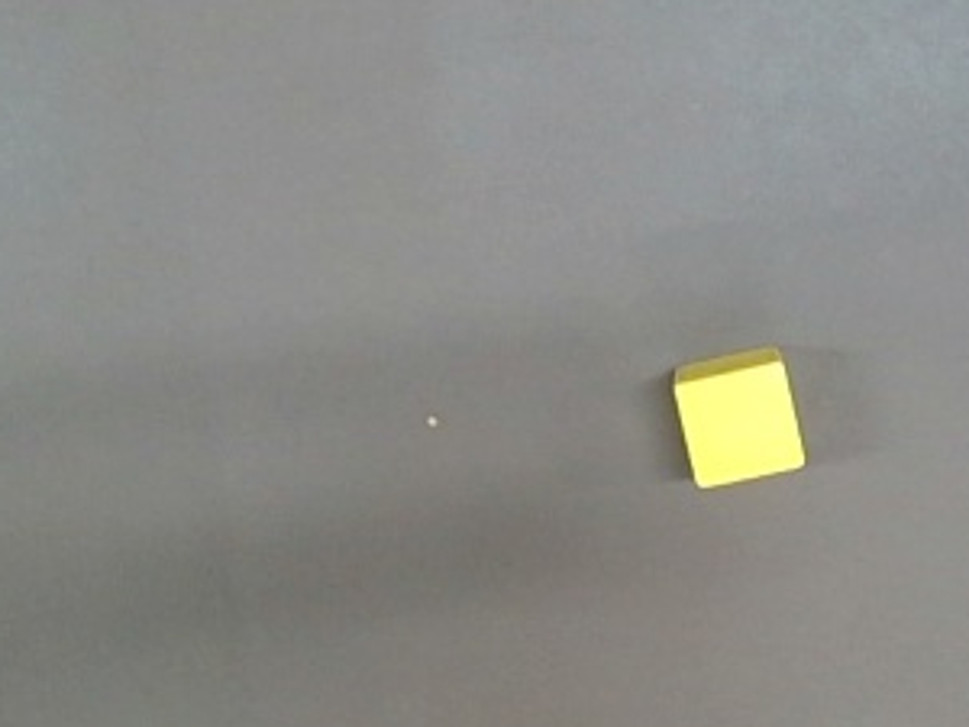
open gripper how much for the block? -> 4.9 cm or so.
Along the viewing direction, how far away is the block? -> It's about 55.8 cm away.
